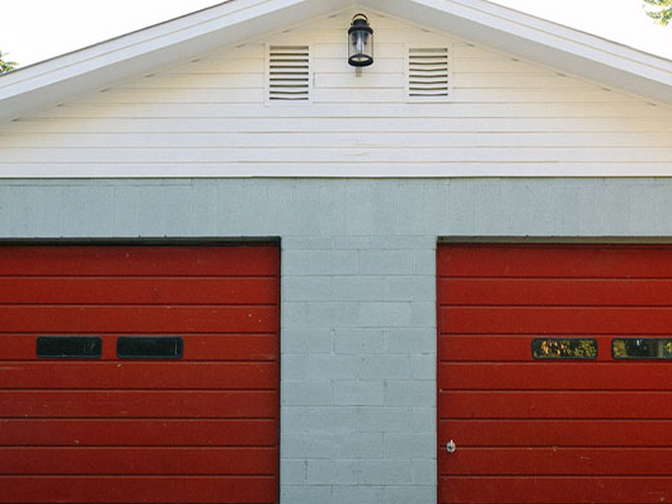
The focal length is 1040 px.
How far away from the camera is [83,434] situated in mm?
7653

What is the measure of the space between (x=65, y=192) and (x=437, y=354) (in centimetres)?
297

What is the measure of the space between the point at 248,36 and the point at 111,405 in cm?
289

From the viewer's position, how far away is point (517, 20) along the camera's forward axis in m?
7.30

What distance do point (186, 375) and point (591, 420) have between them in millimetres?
2987

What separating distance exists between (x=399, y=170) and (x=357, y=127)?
0.45 m

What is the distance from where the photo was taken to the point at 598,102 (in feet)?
25.1

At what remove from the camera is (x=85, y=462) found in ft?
25.0

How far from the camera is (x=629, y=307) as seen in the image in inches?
304

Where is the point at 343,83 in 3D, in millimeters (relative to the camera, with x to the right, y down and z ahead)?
(58, -1254, 7717)

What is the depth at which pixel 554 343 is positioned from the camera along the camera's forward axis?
7.72 metres

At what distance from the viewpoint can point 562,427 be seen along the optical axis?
762 centimetres

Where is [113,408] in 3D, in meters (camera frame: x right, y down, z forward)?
(-1.62, 1.14, 7.67)

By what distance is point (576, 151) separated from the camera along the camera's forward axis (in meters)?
7.64

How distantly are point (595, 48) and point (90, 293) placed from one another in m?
4.05

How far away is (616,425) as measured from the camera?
7620mm

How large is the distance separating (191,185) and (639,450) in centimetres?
380

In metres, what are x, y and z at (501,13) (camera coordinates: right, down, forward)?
(1.16, -1.68, 7.32)
